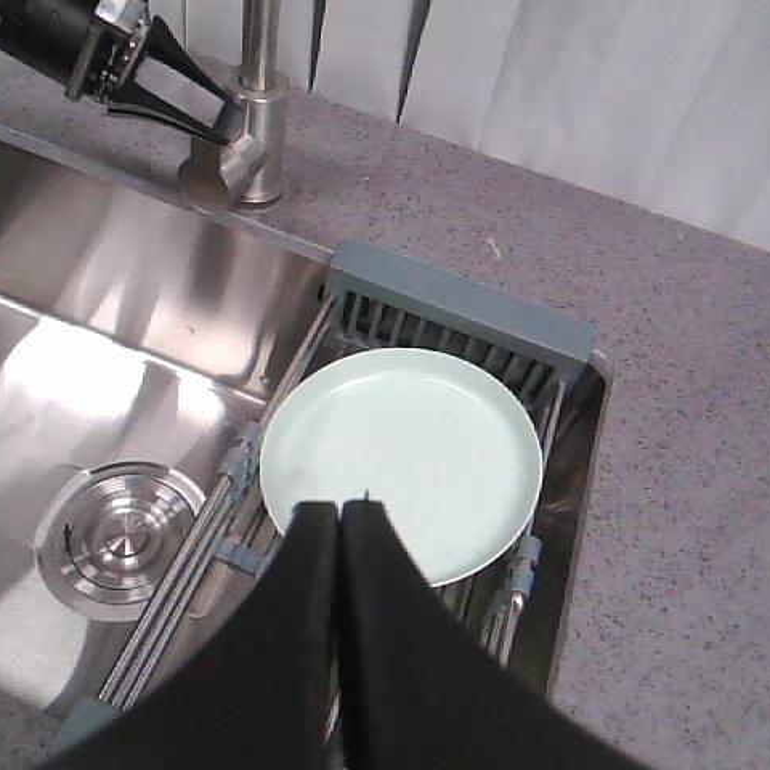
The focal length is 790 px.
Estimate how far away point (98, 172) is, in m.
0.601
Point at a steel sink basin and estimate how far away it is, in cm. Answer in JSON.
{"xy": [56, 340], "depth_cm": 73.8}
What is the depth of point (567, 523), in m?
0.474
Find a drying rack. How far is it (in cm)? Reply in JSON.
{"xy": [384, 300], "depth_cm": 56.9}
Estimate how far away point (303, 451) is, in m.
0.539
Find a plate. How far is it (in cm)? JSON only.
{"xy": [409, 429], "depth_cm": 54.7}
